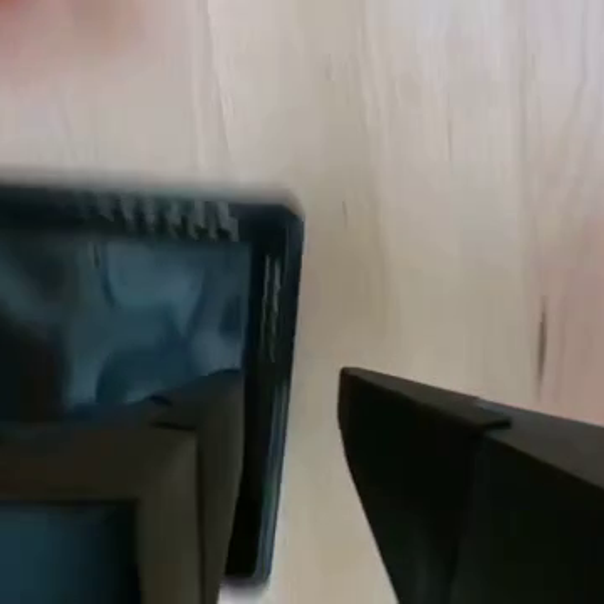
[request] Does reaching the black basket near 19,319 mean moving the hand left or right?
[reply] left
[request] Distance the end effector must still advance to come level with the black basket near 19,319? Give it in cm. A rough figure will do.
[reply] 8 centimeters
